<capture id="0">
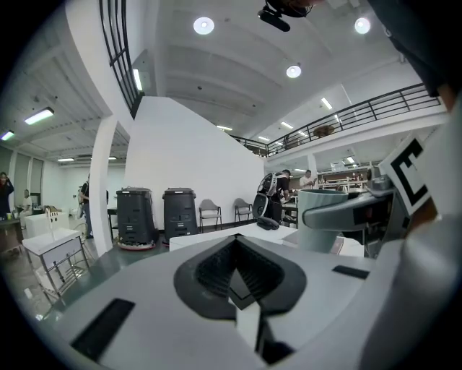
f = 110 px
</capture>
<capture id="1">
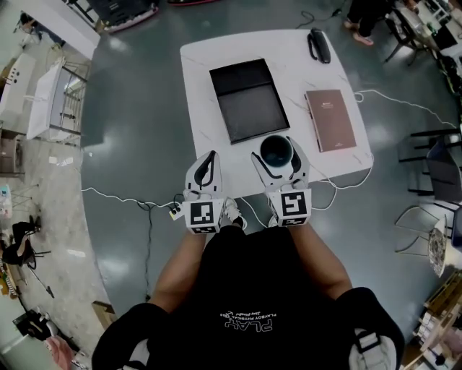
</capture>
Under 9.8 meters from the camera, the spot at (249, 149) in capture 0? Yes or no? Yes.
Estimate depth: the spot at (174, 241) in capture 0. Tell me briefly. About 0.47 meters from the camera.
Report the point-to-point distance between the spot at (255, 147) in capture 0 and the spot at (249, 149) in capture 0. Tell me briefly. Around 0.37 meters.
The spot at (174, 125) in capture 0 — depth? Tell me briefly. Approximately 2.39 meters.
